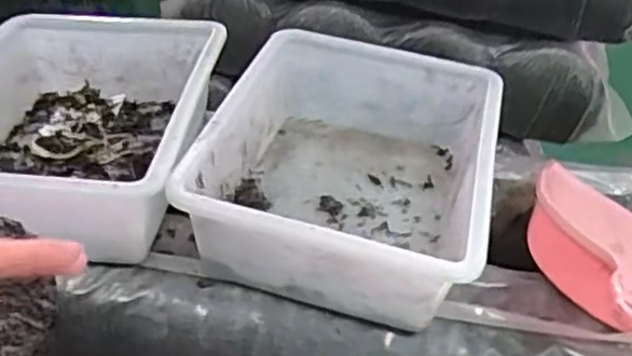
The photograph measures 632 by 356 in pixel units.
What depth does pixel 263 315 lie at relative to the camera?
70.1 cm

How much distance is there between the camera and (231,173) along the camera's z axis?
76.2 cm

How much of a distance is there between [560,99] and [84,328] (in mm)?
984

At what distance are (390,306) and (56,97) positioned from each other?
52.9 centimetres

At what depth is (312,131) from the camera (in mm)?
926

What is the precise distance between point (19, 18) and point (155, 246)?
38.1cm

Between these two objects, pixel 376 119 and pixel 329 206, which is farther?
pixel 376 119

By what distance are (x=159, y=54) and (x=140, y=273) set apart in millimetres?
326

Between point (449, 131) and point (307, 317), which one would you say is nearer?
point (307, 317)

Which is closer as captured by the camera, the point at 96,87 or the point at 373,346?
the point at 373,346

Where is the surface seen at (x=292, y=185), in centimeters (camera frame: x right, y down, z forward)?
(-2.7, 0.8, 84.6)

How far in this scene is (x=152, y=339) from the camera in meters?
0.687

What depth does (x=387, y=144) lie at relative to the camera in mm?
917

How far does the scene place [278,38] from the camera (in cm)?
86.9

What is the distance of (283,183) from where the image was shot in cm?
84.7

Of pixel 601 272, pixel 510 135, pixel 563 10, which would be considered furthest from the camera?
pixel 510 135

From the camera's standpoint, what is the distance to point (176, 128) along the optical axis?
2.239 ft

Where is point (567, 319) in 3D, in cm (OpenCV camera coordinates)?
(24.4, 13.7, 71.6)

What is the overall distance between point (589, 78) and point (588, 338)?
739mm

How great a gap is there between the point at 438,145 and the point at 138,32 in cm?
40.1

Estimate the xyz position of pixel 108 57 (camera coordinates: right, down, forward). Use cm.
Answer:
(-27.0, -15.6, 93.0)

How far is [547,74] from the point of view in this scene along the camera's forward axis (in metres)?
1.344

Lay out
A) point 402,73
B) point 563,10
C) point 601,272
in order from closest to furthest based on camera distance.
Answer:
point 601,272, point 402,73, point 563,10
